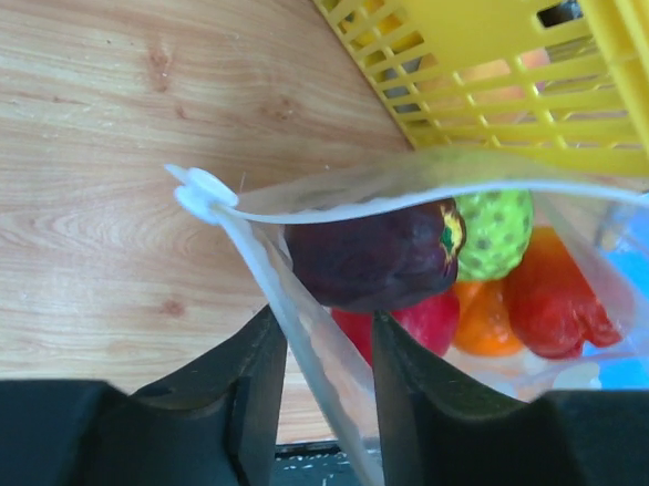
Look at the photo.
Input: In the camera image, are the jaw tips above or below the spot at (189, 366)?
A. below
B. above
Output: B
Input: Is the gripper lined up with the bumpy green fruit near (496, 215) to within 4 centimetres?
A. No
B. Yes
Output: A
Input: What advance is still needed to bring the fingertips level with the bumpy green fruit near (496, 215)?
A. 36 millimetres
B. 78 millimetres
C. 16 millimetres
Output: B
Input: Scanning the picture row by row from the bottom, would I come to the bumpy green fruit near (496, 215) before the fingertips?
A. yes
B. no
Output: B
